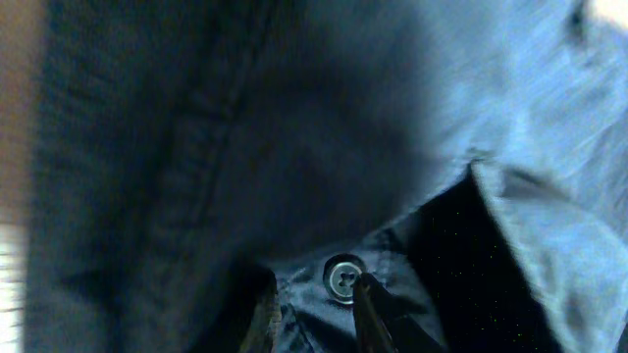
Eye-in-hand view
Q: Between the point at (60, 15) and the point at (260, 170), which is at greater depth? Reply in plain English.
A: Of the point at (60, 15) and the point at (260, 170), the one with the larger depth is the point at (260, 170).
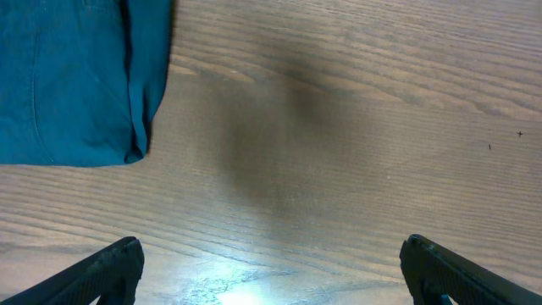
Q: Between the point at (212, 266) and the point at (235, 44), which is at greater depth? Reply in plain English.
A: Of the point at (212, 266) and the point at (235, 44), the one with the larger depth is the point at (235, 44).
